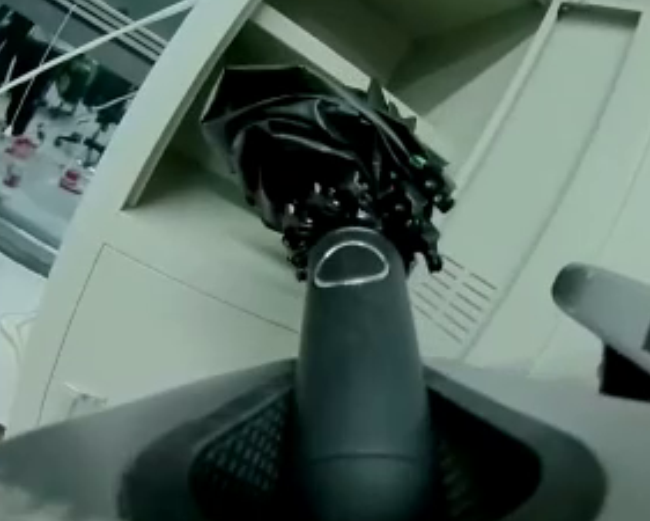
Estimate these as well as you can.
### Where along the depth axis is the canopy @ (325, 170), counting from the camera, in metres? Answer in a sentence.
The estimated depth of the canopy @ (325, 170) from the camera is 0.115 m.

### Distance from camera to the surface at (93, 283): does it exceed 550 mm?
No

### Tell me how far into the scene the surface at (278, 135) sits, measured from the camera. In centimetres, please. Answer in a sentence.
The surface at (278, 135) appears at a camera distance of 11.8 cm.

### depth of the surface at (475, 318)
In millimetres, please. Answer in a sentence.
The z-distance from the camera to the surface at (475, 318) is 283 mm.

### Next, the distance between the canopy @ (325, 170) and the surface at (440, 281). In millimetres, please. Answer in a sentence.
The distance of the canopy @ (325, 170) from the surface at (440, 281) is about 233 mm.

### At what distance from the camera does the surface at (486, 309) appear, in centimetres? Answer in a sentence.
The surface at (486, 309) lies at roughly 27.9 cm from the camera.

